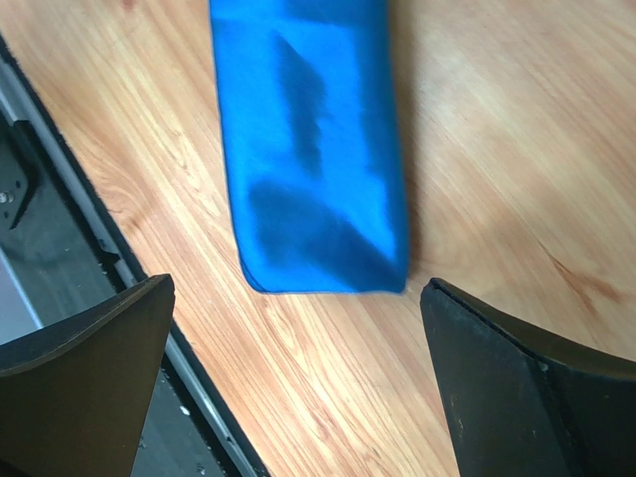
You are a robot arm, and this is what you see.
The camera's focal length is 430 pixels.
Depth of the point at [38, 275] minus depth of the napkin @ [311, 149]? About 18.7 cm
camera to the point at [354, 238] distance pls About 16.6 cm
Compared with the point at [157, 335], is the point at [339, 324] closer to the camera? No
